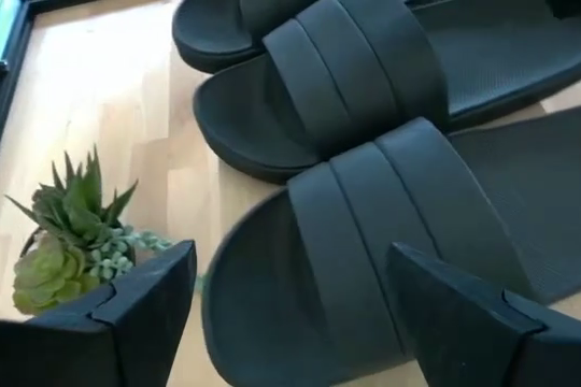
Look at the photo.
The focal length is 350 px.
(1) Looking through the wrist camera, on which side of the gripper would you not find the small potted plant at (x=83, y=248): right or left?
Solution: right
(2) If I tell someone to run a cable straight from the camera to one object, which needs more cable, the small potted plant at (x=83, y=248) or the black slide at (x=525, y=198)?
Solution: the small potted plant
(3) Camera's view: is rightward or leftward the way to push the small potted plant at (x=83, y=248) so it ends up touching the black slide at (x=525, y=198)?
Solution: rightward
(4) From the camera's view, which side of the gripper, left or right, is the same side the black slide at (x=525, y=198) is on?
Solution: right
